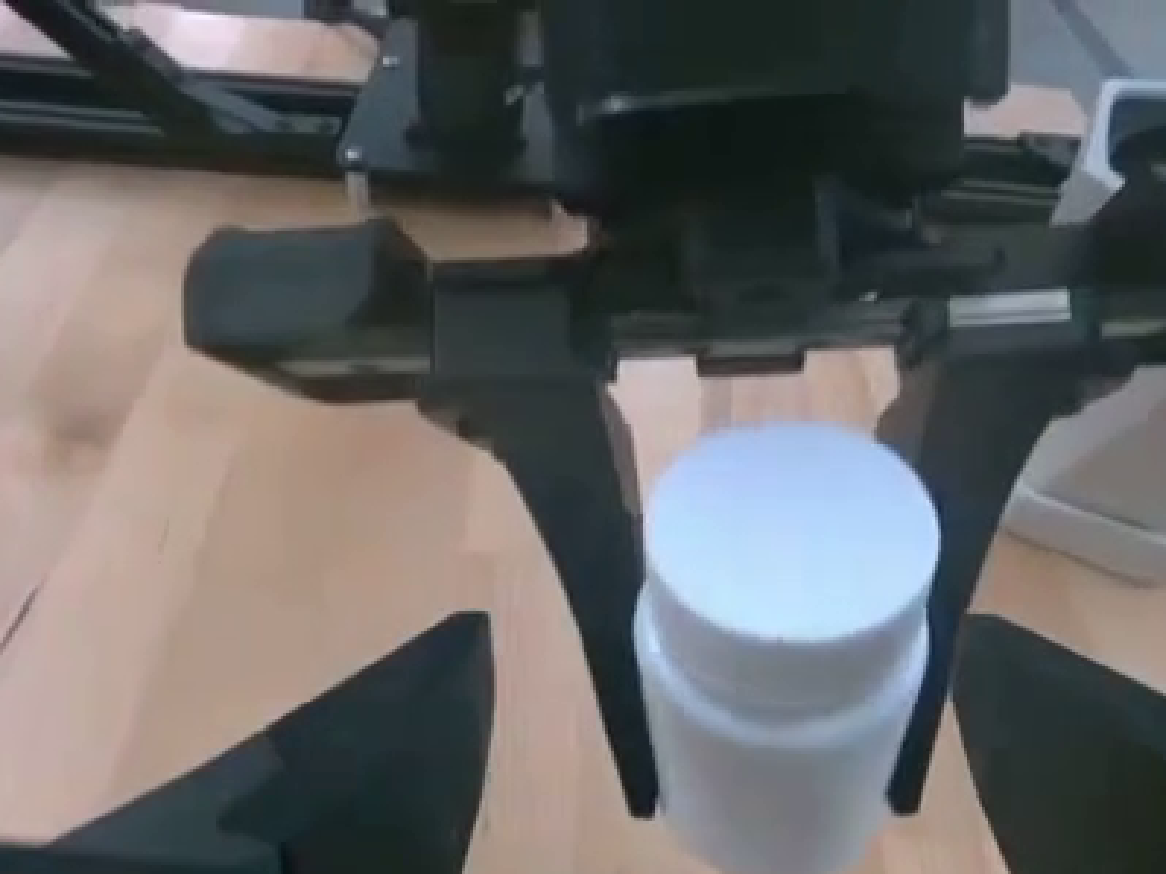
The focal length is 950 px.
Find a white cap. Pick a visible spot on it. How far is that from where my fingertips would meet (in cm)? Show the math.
Where the fingertips would meet: pixel (725, 687), depth ≈ 10.9 cm
White cap: pixel (790, 515), depth ≈ 11.9 cm
Forward = object depth − fingertip depth = 11.9 − 10.9 = 1.0 cm
Right of the fingertips ≈ 0.9 cm
Down from the fingertips ≈ -2.0 cm
Straight-line distance = √(forward² + right² + down²) = √(1.0² + 0.9² + (-2.0)²) = 2.4 cm
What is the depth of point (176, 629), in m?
0.322
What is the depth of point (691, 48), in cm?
10.5
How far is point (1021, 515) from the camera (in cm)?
37.6
